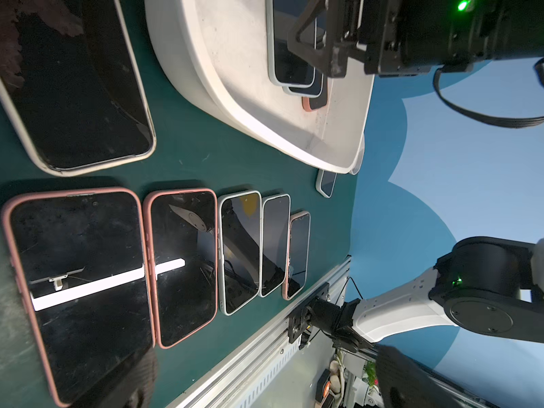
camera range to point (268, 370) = 410 millimetres.
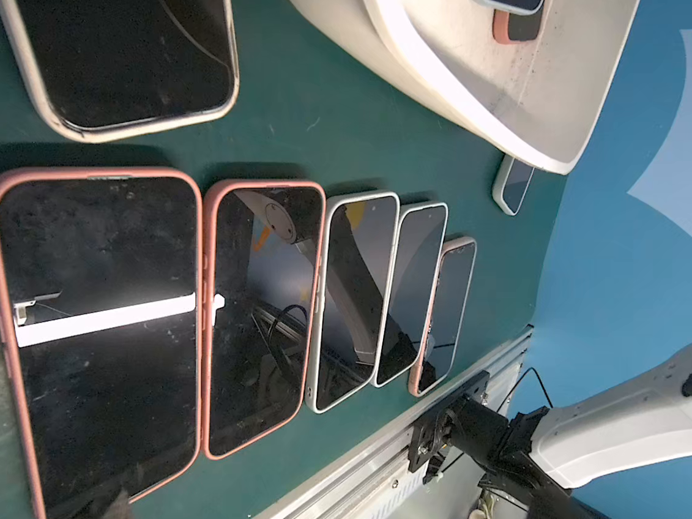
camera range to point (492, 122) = 210 millimetres.
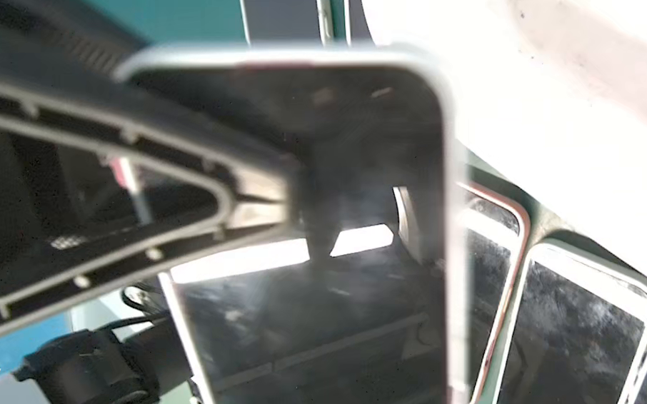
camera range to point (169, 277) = 130 millimetres.
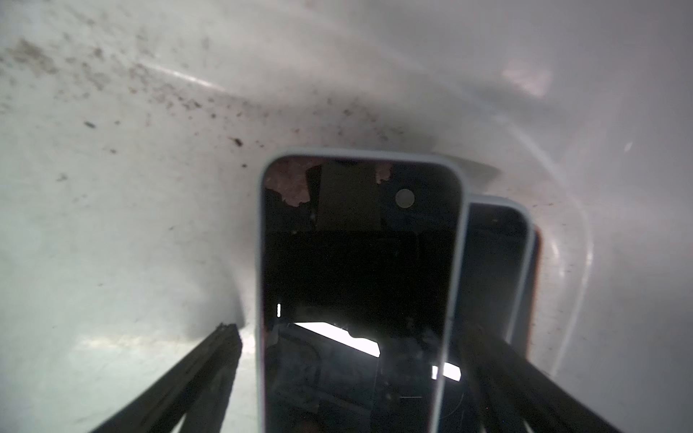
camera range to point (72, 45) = 71 millimetres.
